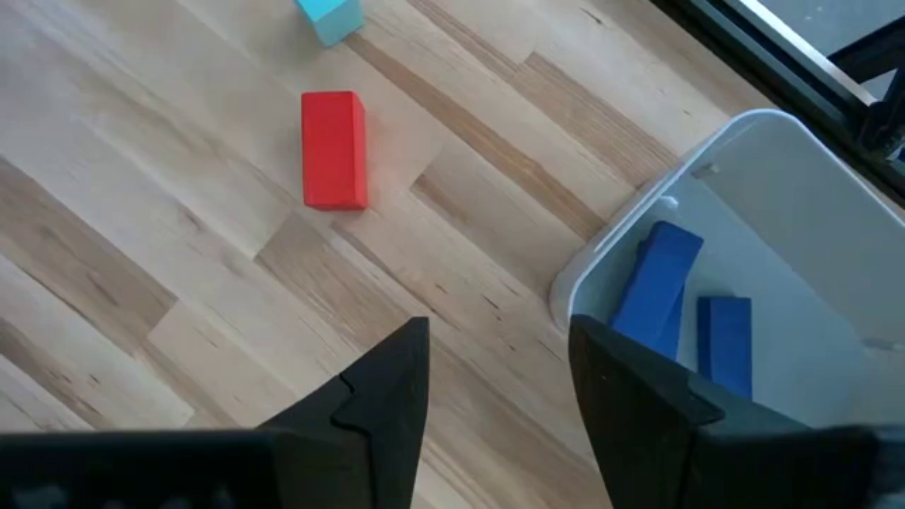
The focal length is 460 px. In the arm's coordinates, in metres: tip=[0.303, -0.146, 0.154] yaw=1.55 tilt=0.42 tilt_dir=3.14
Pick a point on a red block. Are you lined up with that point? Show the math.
Red block: pixel (334, 176)
Where the gripper would land: (482, 303)
Gap right in the image ≈ -0.079 m
Gap up in the image ≈ 0.068 m
Image right, in the arm's axes = (cos(yaw), sin(yaw)) = (cos(1.55), sin(1.55)) = (0.021, 1.000)
Image up, in the arm's axes = (-sin(yaw), cos(yaw)) = (-1.000, 0.021)
Move = gap right × image right + gap up × image up = -0.079 × (0.021, 1.000) + 0.068 × (-1.000, 0.021) = (-0.070, -0.078) m
Target = tip + move = (0.303, -0.146) + (-0.070, -0.078) = (0.233, -0.224) m
Length of the move = √((-0.070)² + (-0.078)²) = 0.105 m
Lined up (within 0.02 m)? 0.105 ≥ 0.02, so no
